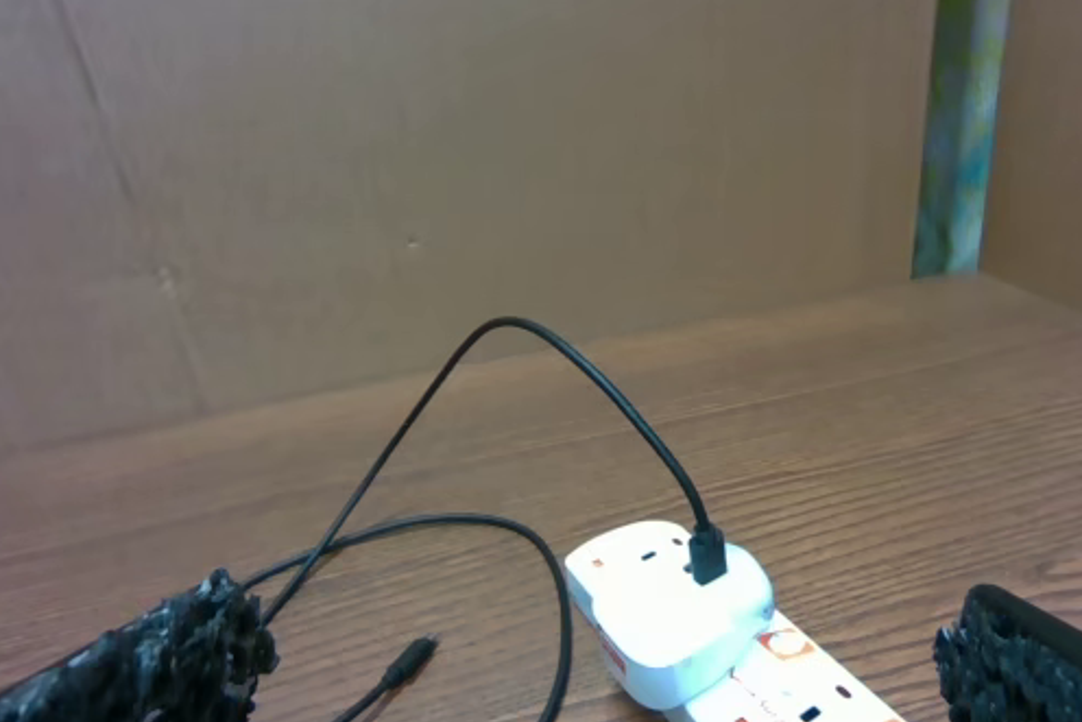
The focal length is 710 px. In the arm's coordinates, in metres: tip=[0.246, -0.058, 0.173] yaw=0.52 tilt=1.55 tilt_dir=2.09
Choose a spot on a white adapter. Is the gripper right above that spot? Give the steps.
White adapter: pixel (677, 627)
Going straight down, the gripper lands: below the image
Gap right in the image ≈ 0.010 m
Gap up in the image ≈ 0.124 m
Image right, in the arm's axes = (cos(yaw), sin(yaw)) = (cos(0.52), sin(0.52)) = (0.868, 0.497)
Image up, in the arm's axes = (-sin(yaw), cos(yaw)) = (-0.497, 0.868)
Move = gap right × image right + gap up × image up = 0.010 × (0.868, 0.497) + 0.124 × (-0.497, 0.868) = (-0.053, 0.113) m
Target = tip + move = (0.246, -0.058) + (-0.053, 0.113) = (0.193, 0.055) m
Length of the move = √((-0.053)² + 0.113²) = 0.125 m
Lined up (within 0.02 m)? 0.125 ≥ 0.02, so no
